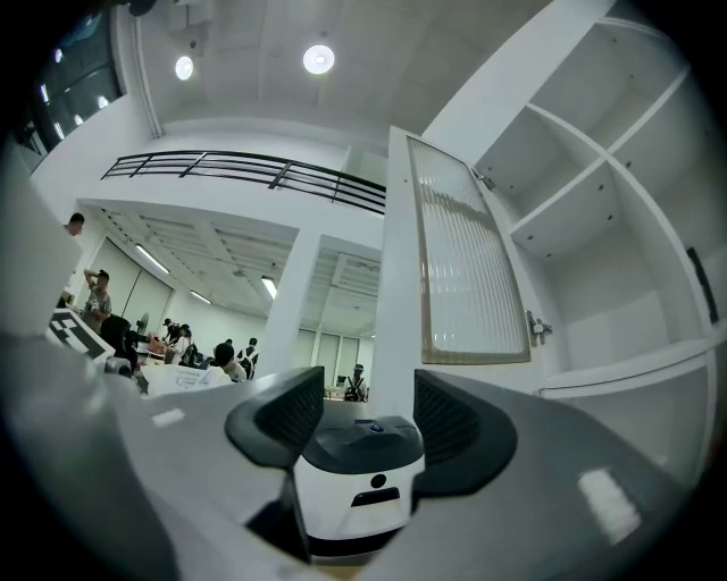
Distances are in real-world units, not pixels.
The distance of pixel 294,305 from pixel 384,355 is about 118.9cm.
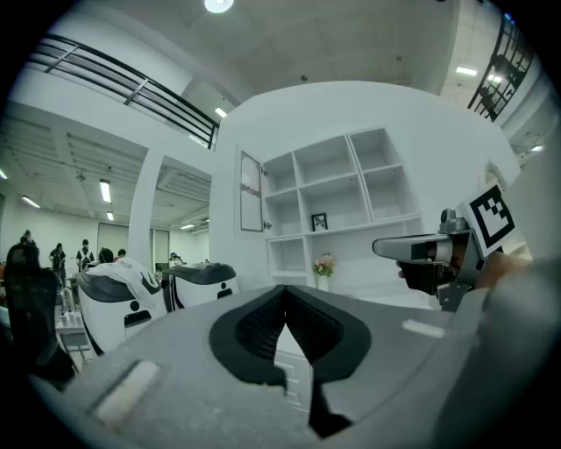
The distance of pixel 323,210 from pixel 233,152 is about 148.3cm.
